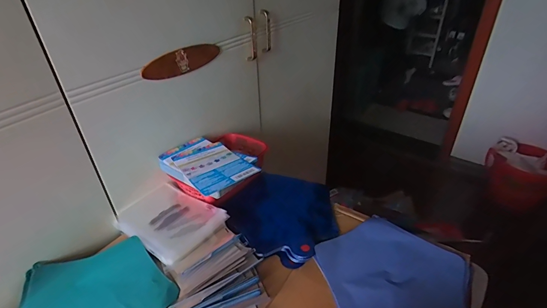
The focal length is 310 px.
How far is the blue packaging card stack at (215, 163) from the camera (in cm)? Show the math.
Opposite edges: (158, 157), (260, 171)
Actual size: about 20.8 cm
Size in the image = sqrt((260 - 158)^2 + (171 - 157)^2) = 103 px
Depth = focal length * actual size / size in the image = 310 * 20.8 / 103 = 62.6 cm
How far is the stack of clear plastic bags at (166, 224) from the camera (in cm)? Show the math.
Opposite edges: (160, 261), (223, 209)
Actual size: about 15.9 cm
Size in the image = sqrt((223 - 160)^2 + (261 - 209)^2) = 82 px
Depth = focal length * actual size / size in the image = 310 * 15.9 / 82 = 60.1 cm
